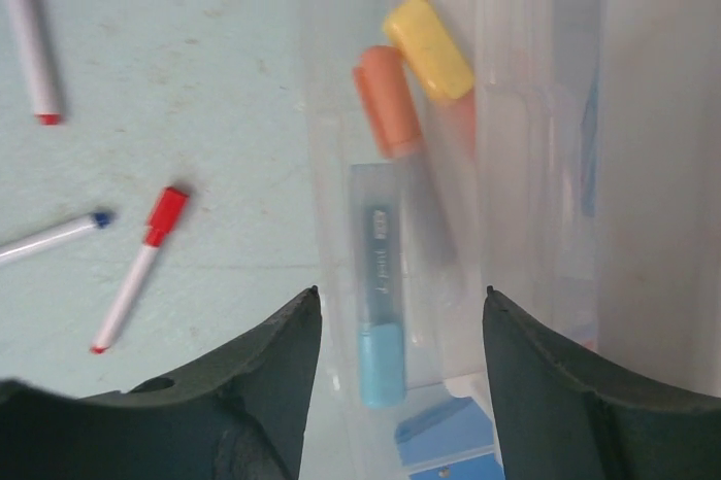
Reading the picture upward from its lower edge, which comes last, the red-capped marker seen at (173,198) or the orange highlighter seen at (380,79)?
Answer:
the orange highlighter
Seen from the camera, in which direction would pushing the orange highlighter seen at (380,79) sideways first bring it nearer to the blue-capped marker seen at (70,231): right or left?
Answer:
left
Gripper's leading side when heading for the blue-capped marker seen at (70,231), camera view: left or right?
Answer:
left
Seen from the camera, does reaching the blue highlighter seen at (374,200) from its right put the hand between the red-capped marker seen at (173,198) and the blue highlighter seen at (374,200)?
Answer:
no
Which way would a fan aimed from the orange highlighter seen at (380,79) at the red-capped marker seen at (173,198) push the air, right or left as seen by the camera?
Answer:
left
